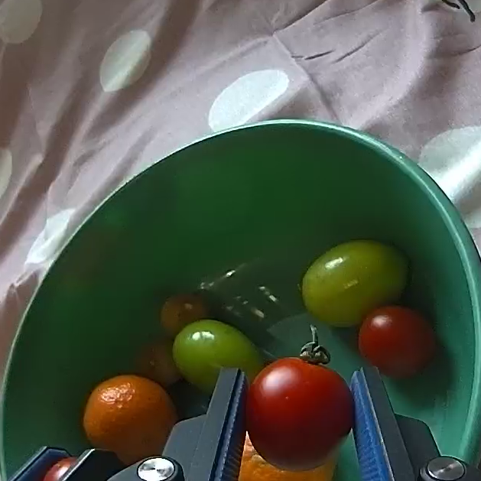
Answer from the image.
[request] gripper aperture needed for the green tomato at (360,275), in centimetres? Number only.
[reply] 3
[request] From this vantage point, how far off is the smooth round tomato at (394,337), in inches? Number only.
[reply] 7
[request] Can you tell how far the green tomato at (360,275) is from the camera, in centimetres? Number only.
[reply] 19
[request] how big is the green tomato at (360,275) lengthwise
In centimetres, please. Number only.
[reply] 5
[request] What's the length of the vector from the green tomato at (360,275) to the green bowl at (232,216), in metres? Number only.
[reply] 0.07
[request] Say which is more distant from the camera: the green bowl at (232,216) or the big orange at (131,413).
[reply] green bowl
